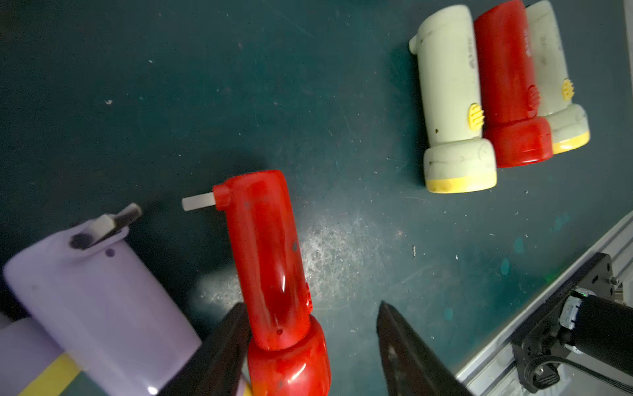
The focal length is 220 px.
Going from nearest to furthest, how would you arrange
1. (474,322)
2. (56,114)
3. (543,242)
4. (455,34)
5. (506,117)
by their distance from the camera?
1. (56,114)
2. (455,34)
3. (506,117)
4. (474,322)
5. (543,242)

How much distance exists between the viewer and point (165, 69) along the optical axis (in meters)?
0.12

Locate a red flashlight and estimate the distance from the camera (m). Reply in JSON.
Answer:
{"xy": [270, 260], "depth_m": 0.102}

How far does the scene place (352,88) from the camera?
166 millimetres

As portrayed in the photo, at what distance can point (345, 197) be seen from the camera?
0.17m

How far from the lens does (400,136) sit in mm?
182

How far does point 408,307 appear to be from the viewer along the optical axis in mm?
191

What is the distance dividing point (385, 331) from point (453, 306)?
17.0cm

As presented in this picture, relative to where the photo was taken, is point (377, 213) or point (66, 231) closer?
point (66, 231)

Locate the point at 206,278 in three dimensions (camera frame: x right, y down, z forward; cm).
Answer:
(-6.5, 5.0, 13.6)

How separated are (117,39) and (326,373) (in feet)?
0.65

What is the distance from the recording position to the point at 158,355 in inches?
3.92

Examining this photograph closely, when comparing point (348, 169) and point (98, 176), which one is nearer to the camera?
point (98, 176)

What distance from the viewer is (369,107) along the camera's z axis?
0.561ft

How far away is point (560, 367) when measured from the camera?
262 mm

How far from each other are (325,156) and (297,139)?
23 millimetres

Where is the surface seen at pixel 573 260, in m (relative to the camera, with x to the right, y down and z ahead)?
(0.328, 0.081, 0.278)

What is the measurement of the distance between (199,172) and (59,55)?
0.08 m
